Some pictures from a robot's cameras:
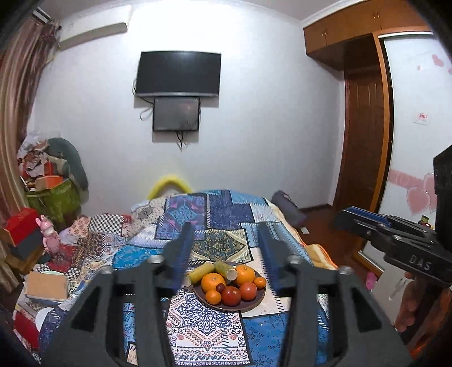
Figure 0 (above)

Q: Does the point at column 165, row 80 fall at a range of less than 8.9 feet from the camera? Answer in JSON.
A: {"answer": true}
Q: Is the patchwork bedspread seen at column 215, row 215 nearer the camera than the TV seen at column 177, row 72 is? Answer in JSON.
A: {"answer": true}
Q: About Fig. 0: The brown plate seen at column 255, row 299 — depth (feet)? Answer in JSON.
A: {"answer_ft": 1.2}
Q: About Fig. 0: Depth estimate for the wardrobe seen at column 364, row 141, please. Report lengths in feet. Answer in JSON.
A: {"answer_ft": 5.2}
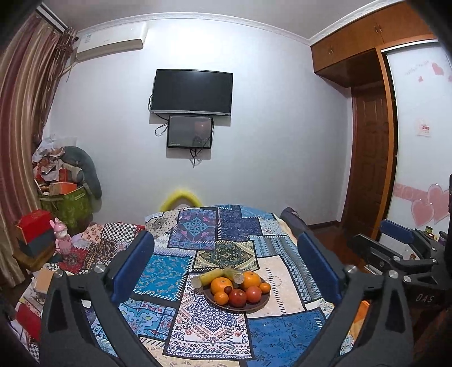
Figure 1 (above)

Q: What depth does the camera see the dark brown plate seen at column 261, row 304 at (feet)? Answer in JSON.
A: {"answer_ft": 1.2}
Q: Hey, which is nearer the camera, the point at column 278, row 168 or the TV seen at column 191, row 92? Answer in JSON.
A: {"answer": "TV seen at column 191, row 92"}
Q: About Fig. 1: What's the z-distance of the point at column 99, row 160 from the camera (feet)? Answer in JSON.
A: {"answer_ft": 4.5}
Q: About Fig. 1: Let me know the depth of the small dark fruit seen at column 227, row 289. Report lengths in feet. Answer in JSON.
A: {"answer_ft": 1.2}
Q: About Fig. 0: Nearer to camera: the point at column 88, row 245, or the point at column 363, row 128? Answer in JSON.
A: {"answer": "point at column 88, row 245"}
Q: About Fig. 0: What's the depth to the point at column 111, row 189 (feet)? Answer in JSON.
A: {"answer_ft": 4.6}
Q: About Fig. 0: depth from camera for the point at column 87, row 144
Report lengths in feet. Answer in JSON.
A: {"answer_ft": 4.0}
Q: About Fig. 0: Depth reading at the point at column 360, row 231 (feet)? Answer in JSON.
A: {"answer_ft": 0.4}
